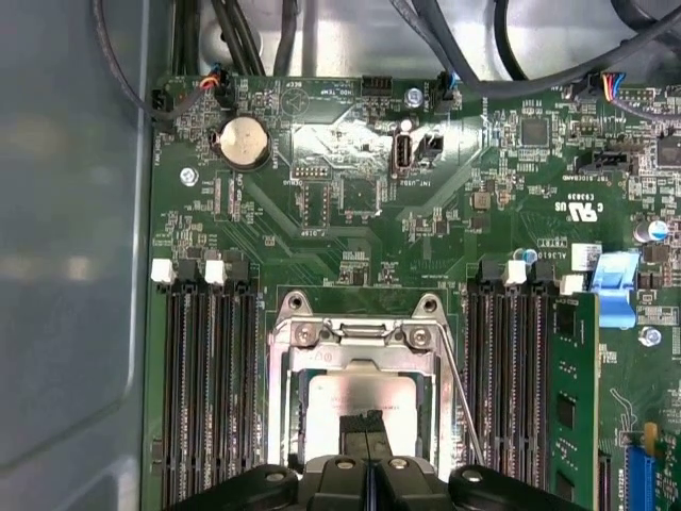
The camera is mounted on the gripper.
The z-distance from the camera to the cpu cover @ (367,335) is 0.17 metres.
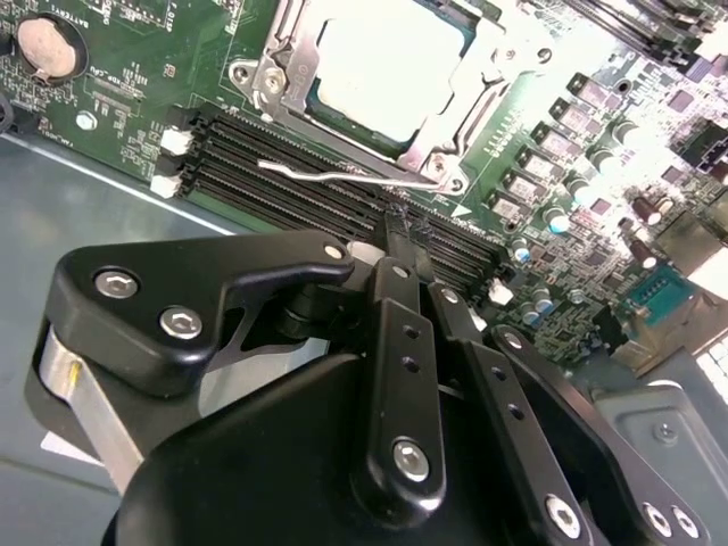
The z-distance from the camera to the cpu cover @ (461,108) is 0.16 metres.
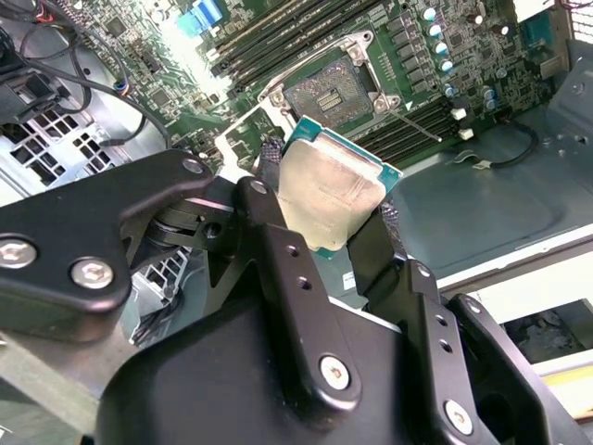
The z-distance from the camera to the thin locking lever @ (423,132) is 0.32 metres.
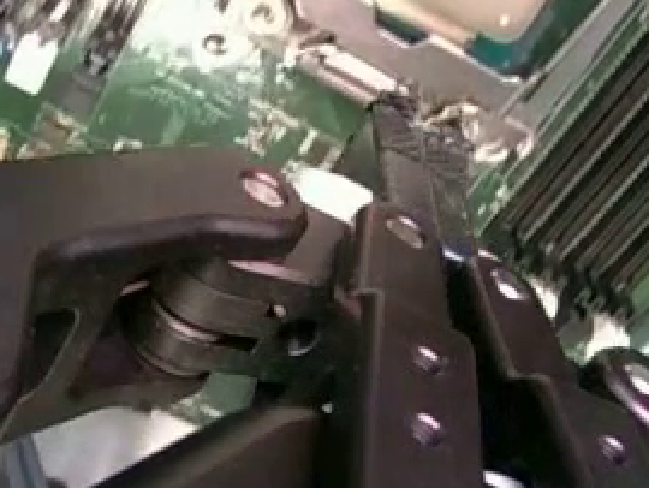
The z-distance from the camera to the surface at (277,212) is 0.11 metres.
